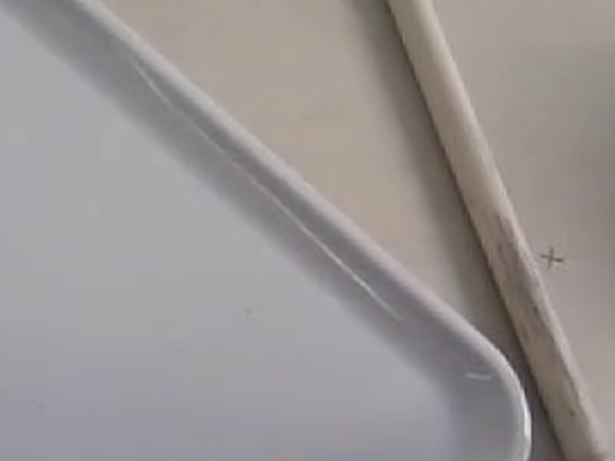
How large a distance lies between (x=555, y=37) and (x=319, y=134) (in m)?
0.12

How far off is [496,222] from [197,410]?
0.13 meters

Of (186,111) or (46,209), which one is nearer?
(46,209)

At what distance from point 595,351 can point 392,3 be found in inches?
5.72

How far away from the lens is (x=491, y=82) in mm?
423

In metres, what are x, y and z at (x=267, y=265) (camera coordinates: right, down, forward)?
(-0.013, 0.011, 0.351)

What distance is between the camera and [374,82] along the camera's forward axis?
0.40 metres

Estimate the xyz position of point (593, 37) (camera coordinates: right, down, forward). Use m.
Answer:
(0.114, -0.077, 0.456)

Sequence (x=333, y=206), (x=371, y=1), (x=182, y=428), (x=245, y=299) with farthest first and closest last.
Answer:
1. (x=371, y=1)
2. (x=333, y=206)
3. (x=245, y=299)
4. (x=182, y=428)

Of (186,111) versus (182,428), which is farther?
(186,111)

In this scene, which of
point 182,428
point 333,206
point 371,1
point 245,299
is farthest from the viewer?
point 371,1

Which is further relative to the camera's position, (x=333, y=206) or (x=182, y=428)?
(x=333, y=206)

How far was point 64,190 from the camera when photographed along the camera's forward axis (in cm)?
33.3

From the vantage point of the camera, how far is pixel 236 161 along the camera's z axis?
357 millimetres

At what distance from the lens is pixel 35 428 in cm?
30.0

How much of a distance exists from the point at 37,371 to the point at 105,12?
0.12 metres

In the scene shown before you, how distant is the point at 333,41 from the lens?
401 millimetres

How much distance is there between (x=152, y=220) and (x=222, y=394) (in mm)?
58

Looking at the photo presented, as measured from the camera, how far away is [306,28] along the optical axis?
39.8cm

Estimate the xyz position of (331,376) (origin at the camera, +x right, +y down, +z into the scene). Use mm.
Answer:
(7, 45, 344)

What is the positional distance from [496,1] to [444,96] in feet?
0.20

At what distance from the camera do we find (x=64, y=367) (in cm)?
31.0

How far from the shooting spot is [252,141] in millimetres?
356
